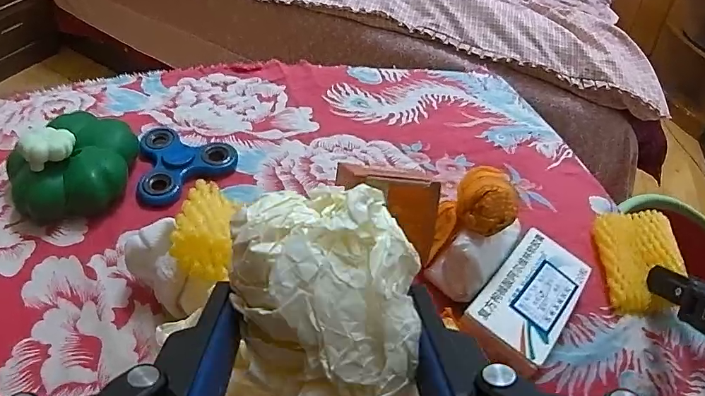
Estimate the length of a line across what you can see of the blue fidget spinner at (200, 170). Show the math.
Physical size: about 5.6 cm
Endpoints: (150, 167), (233, 172)
Apparent size = sqrt((233 - 150)^2 + (172 - 167)^2) = 83 px
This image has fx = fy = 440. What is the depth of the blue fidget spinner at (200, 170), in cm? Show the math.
Distance from the camera = focal length * physical size / apparent size = 440 * 5.6 / 83 = 29.7 cm
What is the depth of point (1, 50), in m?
1.227
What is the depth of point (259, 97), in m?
0.357
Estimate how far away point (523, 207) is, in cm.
29.6
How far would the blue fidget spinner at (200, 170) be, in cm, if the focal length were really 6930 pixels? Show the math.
Distance from the camera = focal length * physical size / apparent size = 6930 * 5.6 / 83 = 467.6 cm
